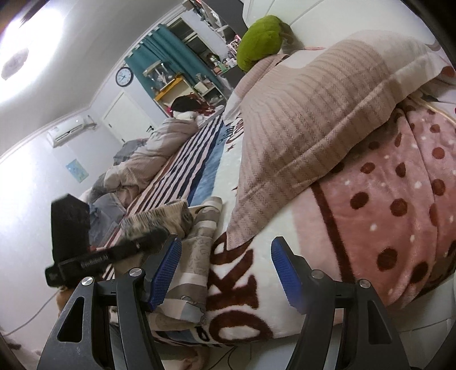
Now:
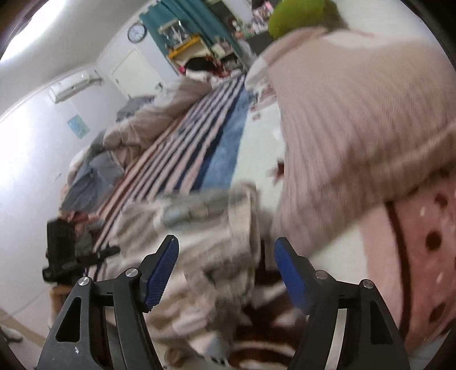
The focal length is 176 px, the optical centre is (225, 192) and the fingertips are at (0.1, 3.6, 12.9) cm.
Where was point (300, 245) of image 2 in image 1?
[245, 227]
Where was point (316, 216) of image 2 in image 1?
[252, 205]
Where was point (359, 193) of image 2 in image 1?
[282, 182]
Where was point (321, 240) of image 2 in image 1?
[260, 221]
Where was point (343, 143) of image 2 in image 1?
[261, 151]
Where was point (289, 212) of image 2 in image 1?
[236, 206]
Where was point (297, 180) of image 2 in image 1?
[240, 184]
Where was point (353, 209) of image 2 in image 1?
[283, 195]
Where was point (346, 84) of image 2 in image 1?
[271, 105]
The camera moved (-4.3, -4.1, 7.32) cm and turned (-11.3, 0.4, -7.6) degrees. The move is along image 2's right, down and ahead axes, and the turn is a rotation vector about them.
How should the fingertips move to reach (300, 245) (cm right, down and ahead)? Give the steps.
In image 1: (245, 227)
Lens distortion: too large to triangulate
Depth by eye ≈ 13.3 cm
Right of the camera ≈ 6.3 cm
Down from the camera ≈ 4.4 cm
Offset = (right, down, depth) − fingertips = (6.3, 4.4, 13.3) − (0.1, 3.6, 12.9) = (6.2, 0.8, 0.4) cm
Between the fingers? no
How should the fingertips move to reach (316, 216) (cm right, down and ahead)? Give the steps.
In image 1: (252, 205)
Lens distortion: too large to triangulate
Depth by eye ≈ 12.6 cm
Right of the camera ≈ 7.3 cm
Down from the camera ≈ 1.9 cm
Offset = (right, down, depth) − fingertips = (7.3, 1.9, 12.6) − (0.1, 3.6, 12.9) = (7.2, -1.7, -0.3) cm
Between the fingers? no
